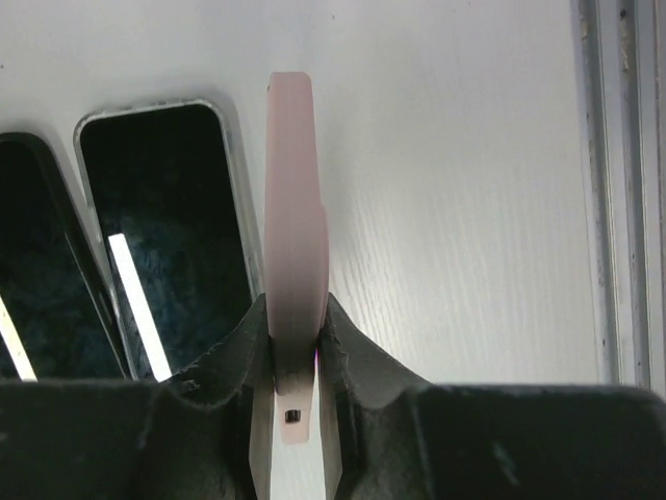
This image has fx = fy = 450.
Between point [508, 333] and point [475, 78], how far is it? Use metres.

0.136 m.

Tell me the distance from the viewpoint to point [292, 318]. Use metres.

0.109 m.

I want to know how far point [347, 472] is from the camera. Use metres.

0.063 m.

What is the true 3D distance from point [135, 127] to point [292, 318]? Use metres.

0.150 m.

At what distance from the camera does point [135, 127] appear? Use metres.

0.208 m.

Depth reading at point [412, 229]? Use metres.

0.236 m.

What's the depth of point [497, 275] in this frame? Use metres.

0.246 m.

